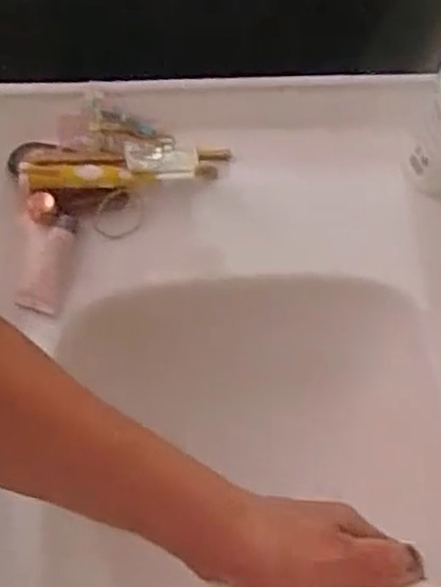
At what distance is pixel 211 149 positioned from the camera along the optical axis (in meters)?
0.608

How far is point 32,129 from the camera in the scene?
58.1 cm

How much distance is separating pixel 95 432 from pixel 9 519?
0.152 m

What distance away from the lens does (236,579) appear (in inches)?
16.34

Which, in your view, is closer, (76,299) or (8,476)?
(8,476)

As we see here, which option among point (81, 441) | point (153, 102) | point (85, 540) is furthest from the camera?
point (153, 102)

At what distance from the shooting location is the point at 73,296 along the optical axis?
0.566 metres

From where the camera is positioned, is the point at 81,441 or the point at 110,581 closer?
the point at 81,441

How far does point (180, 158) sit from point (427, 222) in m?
0.199

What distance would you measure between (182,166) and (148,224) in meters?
0.051

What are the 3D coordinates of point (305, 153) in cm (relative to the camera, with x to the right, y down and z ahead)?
(6.9, -11.4, 62.3)

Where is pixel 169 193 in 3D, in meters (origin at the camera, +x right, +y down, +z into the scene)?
(-0.039, -0.077, 0.594)

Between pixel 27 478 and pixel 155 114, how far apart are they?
31.7 centimetres

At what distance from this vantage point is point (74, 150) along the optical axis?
57.0 centimetres

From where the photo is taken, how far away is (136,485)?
0.407 metres

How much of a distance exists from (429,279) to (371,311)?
5.1 cm

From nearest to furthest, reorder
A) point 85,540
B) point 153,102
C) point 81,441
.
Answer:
point 81,441 < point 85,540 < point 153,102

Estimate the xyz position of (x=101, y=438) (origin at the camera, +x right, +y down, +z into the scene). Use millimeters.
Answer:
(-59, 71, 402)

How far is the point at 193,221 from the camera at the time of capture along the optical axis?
0.595m

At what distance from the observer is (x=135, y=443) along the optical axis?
0.407 meters

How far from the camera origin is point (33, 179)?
1.801 ft

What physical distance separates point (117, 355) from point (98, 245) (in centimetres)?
8.1

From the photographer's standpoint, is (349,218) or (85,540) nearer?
(85,540)
